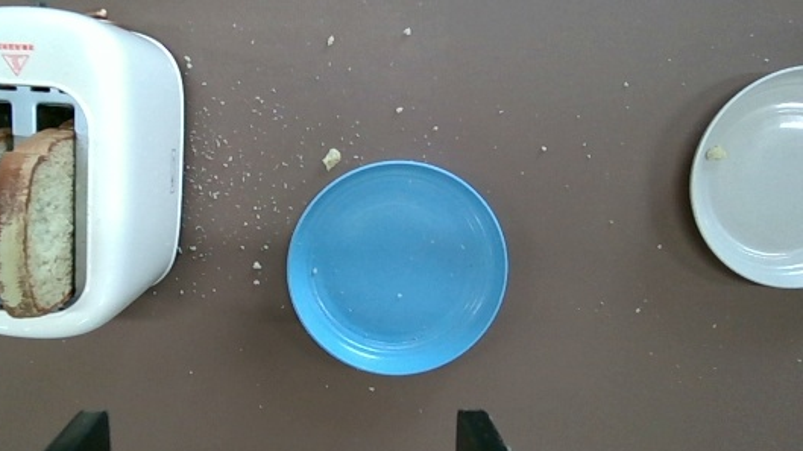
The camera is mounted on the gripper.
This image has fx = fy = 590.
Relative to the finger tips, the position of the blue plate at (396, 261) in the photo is higher.
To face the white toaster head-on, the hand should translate 179 millimetres left and 127 millimetres up.
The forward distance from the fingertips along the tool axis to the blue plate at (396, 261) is 378 millimetres.
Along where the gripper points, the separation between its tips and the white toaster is 216 millimetres.
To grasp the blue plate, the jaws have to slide right.
